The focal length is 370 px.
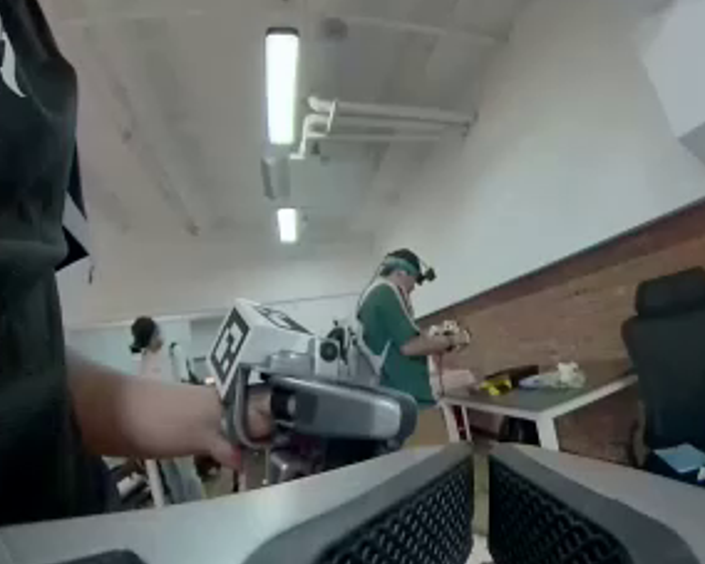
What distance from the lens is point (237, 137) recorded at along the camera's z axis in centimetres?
366.2

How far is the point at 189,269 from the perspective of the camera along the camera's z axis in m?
5.610

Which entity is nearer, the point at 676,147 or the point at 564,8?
the point at 676,147

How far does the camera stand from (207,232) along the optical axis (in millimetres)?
5743

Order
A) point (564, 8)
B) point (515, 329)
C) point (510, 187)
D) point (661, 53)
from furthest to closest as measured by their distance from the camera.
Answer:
point (515, 329) > point (510, 187) > point (564, 8) > point (661, 53)

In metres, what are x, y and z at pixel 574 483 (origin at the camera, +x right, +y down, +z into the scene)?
(0.049, 0.049, 0.072)

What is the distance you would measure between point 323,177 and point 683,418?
154.21 inches

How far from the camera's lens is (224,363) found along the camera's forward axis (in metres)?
0.303

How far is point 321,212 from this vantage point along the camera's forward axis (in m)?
5.117

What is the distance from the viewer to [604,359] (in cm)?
180.9

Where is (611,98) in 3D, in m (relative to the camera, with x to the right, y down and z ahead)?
(1.176, -0.900, 1.367)

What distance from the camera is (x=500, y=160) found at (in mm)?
2416

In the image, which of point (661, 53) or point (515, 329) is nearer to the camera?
point (661, 53)

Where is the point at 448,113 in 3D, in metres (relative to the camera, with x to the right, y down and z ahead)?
(0.676, -1.313, 2.681)

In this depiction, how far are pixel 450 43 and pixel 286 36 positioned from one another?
111.8 centimetres

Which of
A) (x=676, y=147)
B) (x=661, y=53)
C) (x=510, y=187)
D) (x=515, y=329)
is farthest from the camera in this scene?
(x=515, y=329)

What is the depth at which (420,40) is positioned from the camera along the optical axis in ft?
7.910

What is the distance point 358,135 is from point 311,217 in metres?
2.435

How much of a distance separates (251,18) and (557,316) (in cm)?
287.0

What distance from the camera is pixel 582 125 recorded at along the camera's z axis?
1.590 metres

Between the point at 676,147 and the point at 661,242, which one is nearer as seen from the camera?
the point at 676,147

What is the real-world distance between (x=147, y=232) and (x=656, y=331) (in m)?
6.089

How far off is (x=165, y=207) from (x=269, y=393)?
17.275 feet
